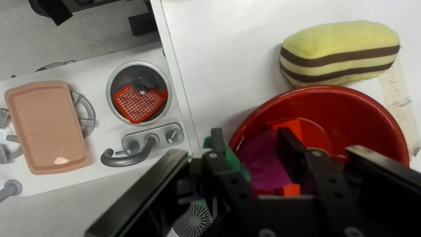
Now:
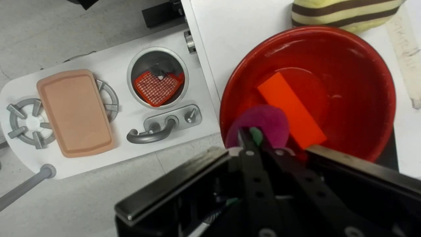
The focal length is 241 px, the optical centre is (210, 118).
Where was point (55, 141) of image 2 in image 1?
[22, 156]
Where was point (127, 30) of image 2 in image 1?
[112, 36]
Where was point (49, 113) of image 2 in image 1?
[17, 125]
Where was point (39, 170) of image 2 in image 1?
[4, 186]
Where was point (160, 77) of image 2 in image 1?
[142, 92]
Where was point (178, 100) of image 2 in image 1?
[159, 117]
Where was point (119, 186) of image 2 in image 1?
[95, 198]
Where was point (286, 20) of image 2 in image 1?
[274, 61]
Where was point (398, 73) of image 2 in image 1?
hidden
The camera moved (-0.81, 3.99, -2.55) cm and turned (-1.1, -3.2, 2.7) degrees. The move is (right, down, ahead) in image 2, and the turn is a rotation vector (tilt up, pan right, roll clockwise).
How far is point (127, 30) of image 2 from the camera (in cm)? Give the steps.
Match in image 1: (112, 36)
Lens distortion: small
Corrected for the turn = (112, 36) rotated by (1.1, 3.2, -2.7) degrees = (123, 37)
Disparity in y = 37 − 30 = 7 px, too small to triangulate
Depth ≈ 101.7 cm
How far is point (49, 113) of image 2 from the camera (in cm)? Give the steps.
Match in image 1: (17, 125)
Lens distortion: small
Corrected for the turn = (17, 125) rotated by (1.1, 3.2, -2.7) degrees = (39, 129)
Disparity in y = 129 − 113 = 16 px
Pixels from centre = 129 − 118 = 11 px
Depth = (focal length × move down − pixels from centre × move ahead) / disparity = (241 × 3.99 − 11 × (-2.55)) / 16 = (961.59 − (-28.05)) / 16 = 989.64 / 16 = 61.9 cm
